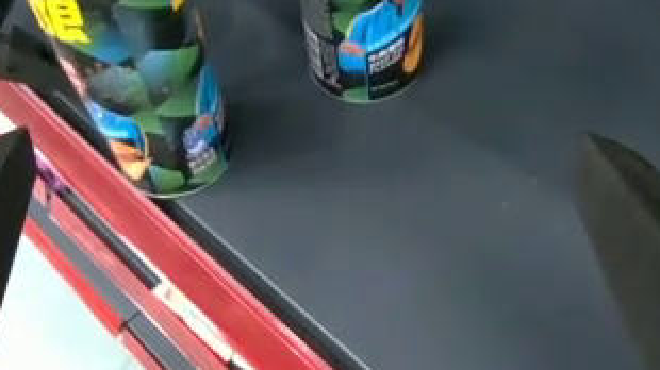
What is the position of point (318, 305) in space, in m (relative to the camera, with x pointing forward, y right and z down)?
(0.333, -0.007, 0.057)

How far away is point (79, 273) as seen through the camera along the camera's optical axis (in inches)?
52.58

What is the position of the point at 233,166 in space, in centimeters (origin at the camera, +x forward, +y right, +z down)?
(38.5, -5.5, -1.0)

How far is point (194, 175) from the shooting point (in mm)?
363

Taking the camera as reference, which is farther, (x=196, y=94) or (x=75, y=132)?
(x=75, y=132)

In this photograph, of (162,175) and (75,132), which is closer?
(162,175)

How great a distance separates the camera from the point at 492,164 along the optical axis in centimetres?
37.2

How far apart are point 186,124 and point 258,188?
2.47 inches

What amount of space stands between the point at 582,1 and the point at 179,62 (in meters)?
0.260

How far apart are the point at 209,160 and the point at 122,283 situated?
55.7 cm

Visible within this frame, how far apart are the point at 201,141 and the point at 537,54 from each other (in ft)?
0.660

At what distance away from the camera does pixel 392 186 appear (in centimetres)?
37.0

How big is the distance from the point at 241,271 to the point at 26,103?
206mm

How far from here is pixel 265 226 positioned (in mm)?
360

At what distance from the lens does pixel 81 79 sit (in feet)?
0.965

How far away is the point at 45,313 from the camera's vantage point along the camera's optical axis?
1.398 meters

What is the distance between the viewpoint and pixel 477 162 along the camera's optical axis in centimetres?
37.4

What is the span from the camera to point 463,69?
1.350 ft

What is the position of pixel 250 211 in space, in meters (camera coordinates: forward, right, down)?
(0.366, -0.043, 0.014)

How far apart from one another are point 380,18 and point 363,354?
0.159m

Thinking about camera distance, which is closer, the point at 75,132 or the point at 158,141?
the point at 158,141
